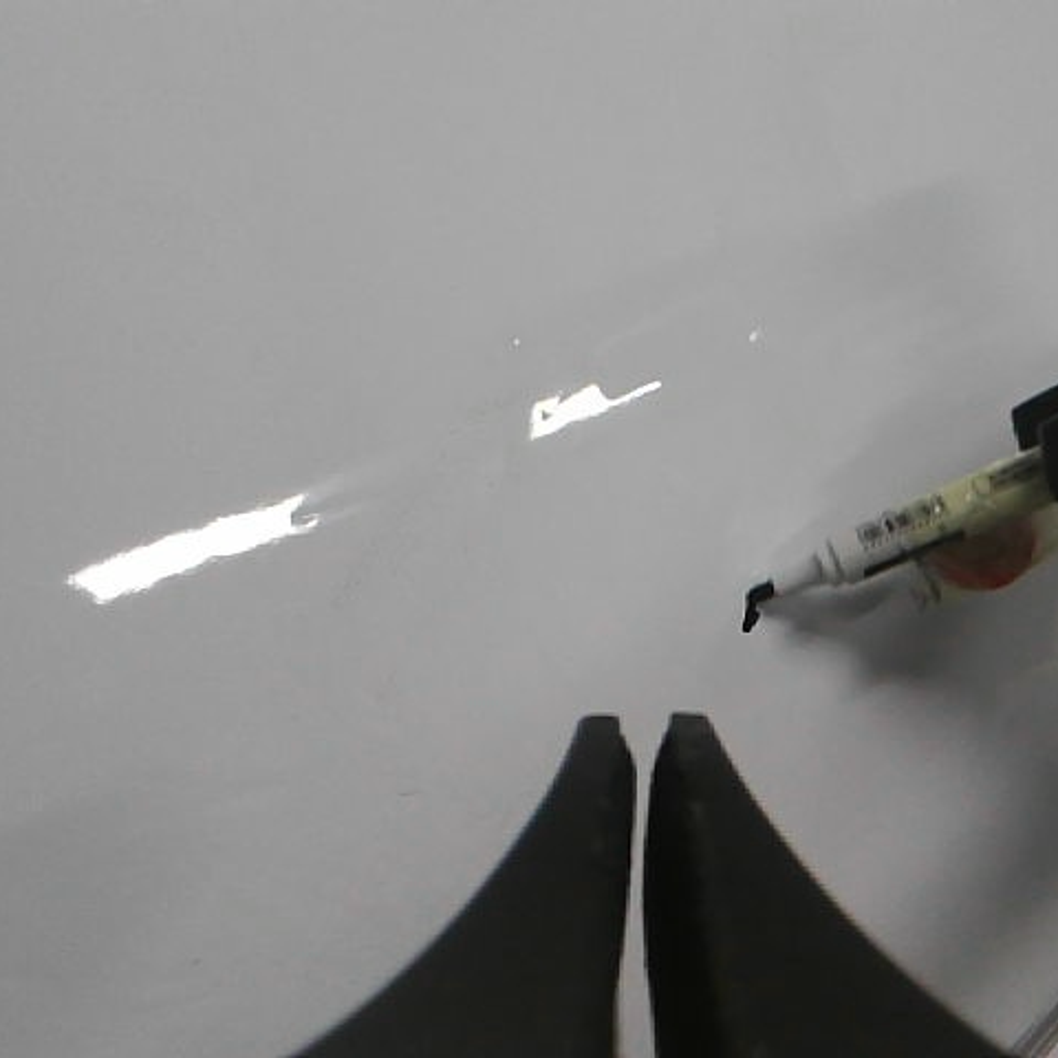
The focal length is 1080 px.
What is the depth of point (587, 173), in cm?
26.7
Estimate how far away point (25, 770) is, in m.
0.183
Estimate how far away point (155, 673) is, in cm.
19.7
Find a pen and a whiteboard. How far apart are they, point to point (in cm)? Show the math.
Pen: at (1008, 486), depth ≈ 28.1 cm
Whiteboard: at (298, 270), depth ≈ 22.1 cm
Gap across the image ≈ 16.9 cm
Depth gap = 28.1 - 22.1 = 6.0 cm
Straight-line distance = sqrt(gap across the image^2 + depth gap^2) = sqrt(16.9^2 + 6.0^2) = 17.9 cm
